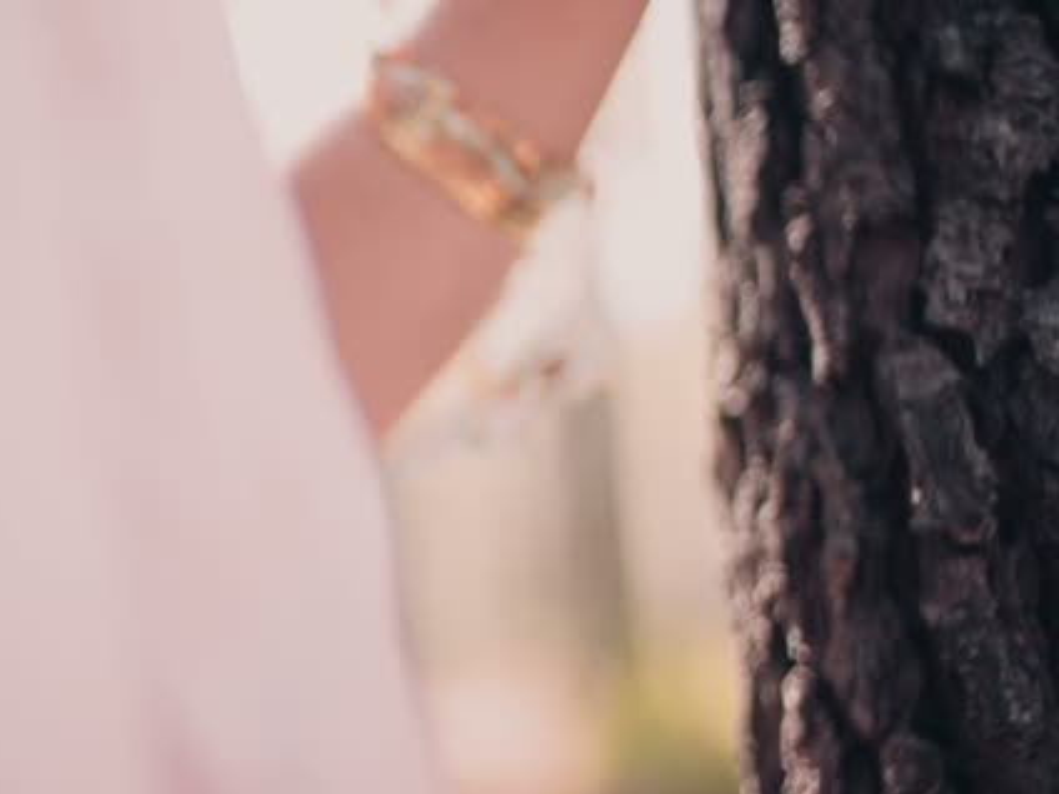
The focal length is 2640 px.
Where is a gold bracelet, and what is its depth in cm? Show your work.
Pixel: (465, 148)
Edge pixels: (373, 81), (545, 210)
Apparent size = √((545 - 373)² + (210 - 81)²) = 215 px
Physical size ≈ 6.2 cm
Distance from the camera = focal length × physical size / apparent size = 2640 × 6.2 / 215 = 76.1 cm
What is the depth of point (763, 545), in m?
0.751
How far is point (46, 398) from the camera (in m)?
0.674
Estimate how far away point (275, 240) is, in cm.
70.9
